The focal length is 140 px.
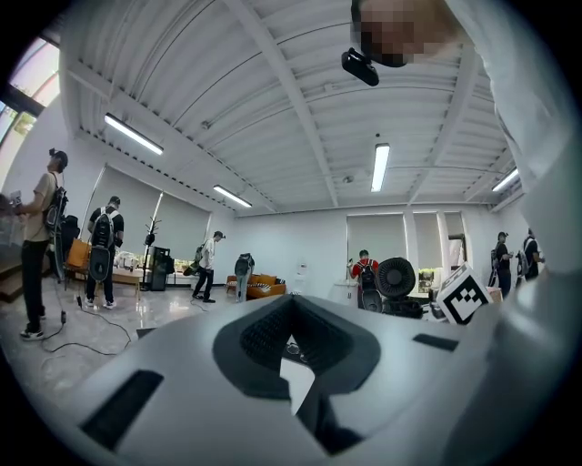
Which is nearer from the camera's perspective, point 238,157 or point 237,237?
point 238,157

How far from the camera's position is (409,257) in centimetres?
269.4

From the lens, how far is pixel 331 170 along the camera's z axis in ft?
7.887

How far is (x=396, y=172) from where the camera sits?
212.4 cm

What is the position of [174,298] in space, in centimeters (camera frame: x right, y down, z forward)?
(-249.3, 146.7, 223.9)

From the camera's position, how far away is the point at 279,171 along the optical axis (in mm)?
2582

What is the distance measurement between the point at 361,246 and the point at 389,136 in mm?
2560

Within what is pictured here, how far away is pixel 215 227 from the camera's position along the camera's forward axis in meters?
4.338

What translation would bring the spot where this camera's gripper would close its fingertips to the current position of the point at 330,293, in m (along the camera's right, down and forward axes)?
(0.995, 1.530, 3.094)

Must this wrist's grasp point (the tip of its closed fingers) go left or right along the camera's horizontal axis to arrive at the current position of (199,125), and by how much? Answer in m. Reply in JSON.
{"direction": "left", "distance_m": 1.345}

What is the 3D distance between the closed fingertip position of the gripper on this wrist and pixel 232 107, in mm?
2126

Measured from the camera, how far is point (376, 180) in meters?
1.990

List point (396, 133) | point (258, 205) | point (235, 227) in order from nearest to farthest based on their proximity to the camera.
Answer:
point (396, 133) < point (258, 205) < point (235, 227)

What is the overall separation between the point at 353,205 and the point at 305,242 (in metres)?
1.637

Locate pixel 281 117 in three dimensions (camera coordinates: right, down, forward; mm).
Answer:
(-117, -1440, 1463)

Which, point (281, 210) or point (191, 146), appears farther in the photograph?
point (281, 210)

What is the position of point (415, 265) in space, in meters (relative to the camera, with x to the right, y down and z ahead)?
(2.995, 0.837, 2.589)

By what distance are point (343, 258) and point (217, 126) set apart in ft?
12.182

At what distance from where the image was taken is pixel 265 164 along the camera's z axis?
7.858ft

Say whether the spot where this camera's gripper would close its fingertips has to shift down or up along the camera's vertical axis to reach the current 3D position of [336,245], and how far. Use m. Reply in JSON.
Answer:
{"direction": "down", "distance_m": 0.331}

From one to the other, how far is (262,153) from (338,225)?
2.575 metres

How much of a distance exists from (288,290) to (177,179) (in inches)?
169.29

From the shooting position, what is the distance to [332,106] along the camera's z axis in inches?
48.52

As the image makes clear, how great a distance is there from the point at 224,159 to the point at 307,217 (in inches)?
102.97

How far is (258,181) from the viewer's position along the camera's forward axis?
9.802 ft

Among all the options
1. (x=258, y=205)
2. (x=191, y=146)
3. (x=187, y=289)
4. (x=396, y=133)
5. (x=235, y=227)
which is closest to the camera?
(x=396, y=133)

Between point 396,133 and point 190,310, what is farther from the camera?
point 190,310
